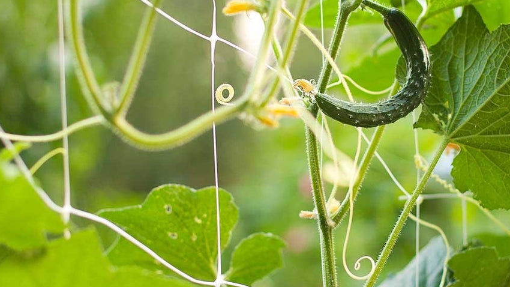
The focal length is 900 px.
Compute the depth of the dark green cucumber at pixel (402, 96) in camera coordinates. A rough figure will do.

58cm

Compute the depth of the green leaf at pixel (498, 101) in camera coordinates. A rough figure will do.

64cm

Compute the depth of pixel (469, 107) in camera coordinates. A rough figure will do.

64cm

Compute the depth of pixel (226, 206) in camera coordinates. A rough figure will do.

65cm

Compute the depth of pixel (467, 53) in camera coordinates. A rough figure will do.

65cm

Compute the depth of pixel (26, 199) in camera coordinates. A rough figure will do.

46cm

